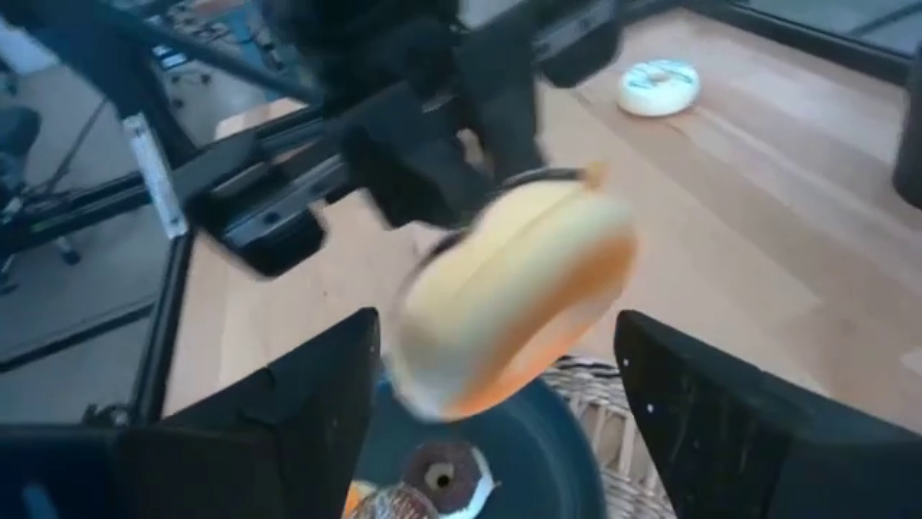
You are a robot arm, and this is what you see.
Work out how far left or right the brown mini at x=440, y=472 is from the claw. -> To line the gripper up with the brown mini at x=440, y=472, it needs to move 0.022 metres to the left.
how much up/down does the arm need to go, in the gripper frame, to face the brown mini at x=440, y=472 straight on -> In the end effector frame, the vertical misalignment between the approach axis and the brown mini at x=440, y=472 is 0.143 metres down.
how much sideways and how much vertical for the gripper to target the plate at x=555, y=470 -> The lateral and vertical move bringing the gripper in line with the plate at x=555, y=470 is 0.041 metres to the right and 0.140 metres down.
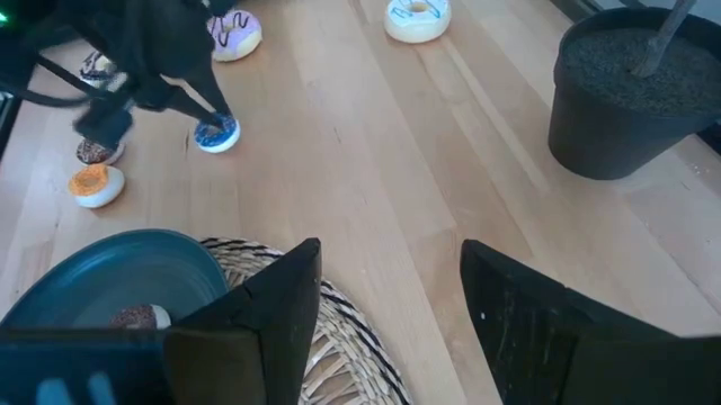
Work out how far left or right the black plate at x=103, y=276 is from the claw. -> To line the gripper up with the black plate at x=103, y=276, it needs to move 0.232 metres to the left.
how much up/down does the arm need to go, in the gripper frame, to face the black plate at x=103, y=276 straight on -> In the end effector frame, the vertical misalignment between the approach axis and the black plate at x=103, y=276 is 0.113 metres down.
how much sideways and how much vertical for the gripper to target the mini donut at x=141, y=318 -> The lateral and vertical move bringing the gripper in line with the mini donut at x=141, y=318 is 0.177 metres to the left and 0.123 metres down.
